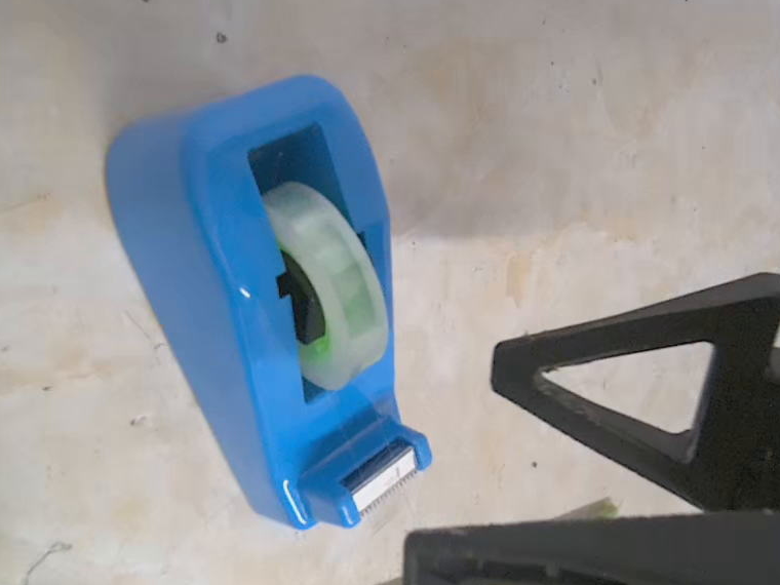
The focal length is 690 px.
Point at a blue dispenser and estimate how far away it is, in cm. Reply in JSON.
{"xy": [316, 445], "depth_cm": 18.9}
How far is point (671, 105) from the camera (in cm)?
35.4
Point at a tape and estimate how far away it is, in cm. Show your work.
Location: (330, 270)
Edges: (309, 186), (352, 377)
Size in the image = √((352 − 309)² + (377 − 186)²) = 196 px
Physical size ≈ 4.5 cm
Depth = focal length × physical size / size in the image = 690 × 4.5 / 196 = 15.8 cm
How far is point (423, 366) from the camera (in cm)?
26.3
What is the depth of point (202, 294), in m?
0.168
